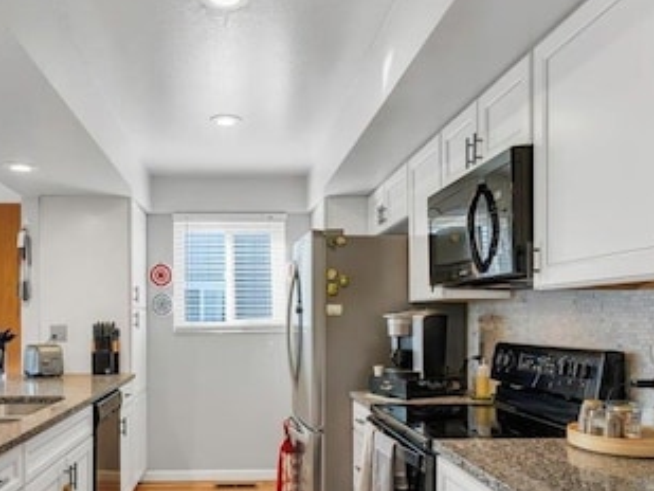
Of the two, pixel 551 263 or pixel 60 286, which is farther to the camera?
pixel 60 286

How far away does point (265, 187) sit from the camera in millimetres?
4890

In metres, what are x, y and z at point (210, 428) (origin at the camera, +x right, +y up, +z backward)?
(-0.94, -1.46, -4.58)

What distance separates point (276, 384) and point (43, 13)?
3330mm

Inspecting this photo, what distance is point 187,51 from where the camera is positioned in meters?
2.61

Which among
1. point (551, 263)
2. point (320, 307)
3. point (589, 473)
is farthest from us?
point (320, 307)

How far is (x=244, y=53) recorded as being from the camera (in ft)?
8.77

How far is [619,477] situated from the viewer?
146 cm

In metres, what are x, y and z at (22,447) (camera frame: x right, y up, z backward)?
(-1.02, -0.67, -1.85)

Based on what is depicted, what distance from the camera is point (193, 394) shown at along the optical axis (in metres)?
4.61

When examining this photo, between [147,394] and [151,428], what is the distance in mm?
281

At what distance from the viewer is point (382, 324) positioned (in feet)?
10.7

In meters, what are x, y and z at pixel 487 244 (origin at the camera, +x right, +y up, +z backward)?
(0.52, -0.01, -2.11)

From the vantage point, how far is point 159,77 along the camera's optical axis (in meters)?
2.85

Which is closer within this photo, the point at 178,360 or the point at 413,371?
the point at 413,371

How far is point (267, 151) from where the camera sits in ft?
13.8

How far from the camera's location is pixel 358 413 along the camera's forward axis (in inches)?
119

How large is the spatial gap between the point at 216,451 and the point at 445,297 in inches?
103

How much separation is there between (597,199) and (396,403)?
1326 mm

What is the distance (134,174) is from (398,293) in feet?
6.39

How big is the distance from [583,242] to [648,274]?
27 centimetres

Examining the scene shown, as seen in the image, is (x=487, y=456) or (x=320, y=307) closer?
(x=487, y=456)

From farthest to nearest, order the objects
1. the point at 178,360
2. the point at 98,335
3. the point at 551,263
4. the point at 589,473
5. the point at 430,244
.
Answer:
the point at 178,360 → the point at 98,335 → the point at 430,244 → the point at 551,263 → the point at 589,473
